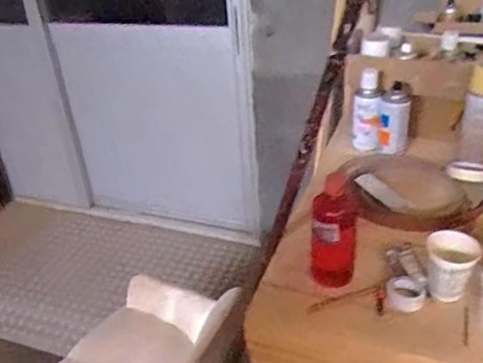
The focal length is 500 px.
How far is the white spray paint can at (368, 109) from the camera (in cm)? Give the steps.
Edge pixels: (368, 67), (363, 151)
True size ≈ 18.7 cm
Size in pixels = sqrt((368 - 363)^2 + (151 - 67)^2) = 84 px
Depth = focal length * true size / size in pixels = 500 * 18.7 / 84 = 111.3 cm
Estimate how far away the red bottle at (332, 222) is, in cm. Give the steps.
Edge pixels: (335, 172), (332, 287)
True size ≈ 17.3 cm
Size in pixels = sqrt((335 - 332)^2 + (287 - 172)^2) = 115 px
Depth = focal length * true size / size in pixels = 500 * 17.3 / 115 = 75.2 cm
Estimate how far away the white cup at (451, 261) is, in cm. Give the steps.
Edge pixels: (454, 230), (454, 301)
True size ≈ 10.3 cm
Size in pixels = 301 - 230 = 71 px
Depth = focal length * true size / size in pixels = 500 * 10.3 / 71 = 72.5 cm
